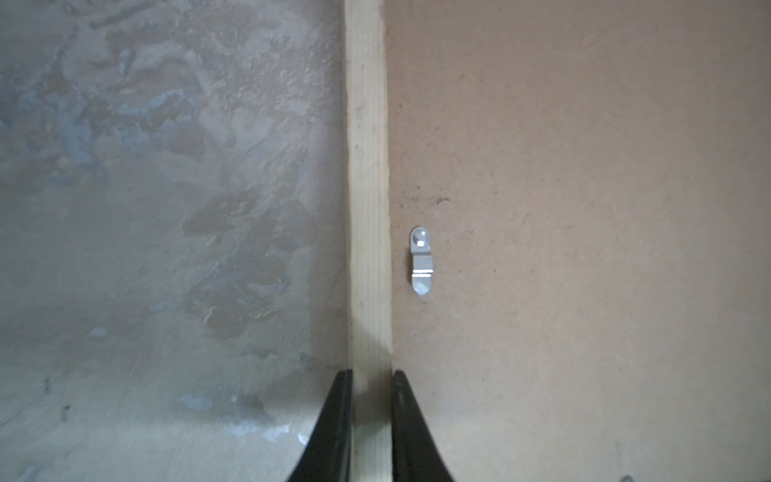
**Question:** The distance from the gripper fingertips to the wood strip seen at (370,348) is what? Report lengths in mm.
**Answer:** approximately 14 mm

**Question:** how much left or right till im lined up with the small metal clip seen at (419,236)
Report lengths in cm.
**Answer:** 2.2 cm to the right

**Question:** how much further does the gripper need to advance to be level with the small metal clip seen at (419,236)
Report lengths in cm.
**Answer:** approximately 4.0 cm

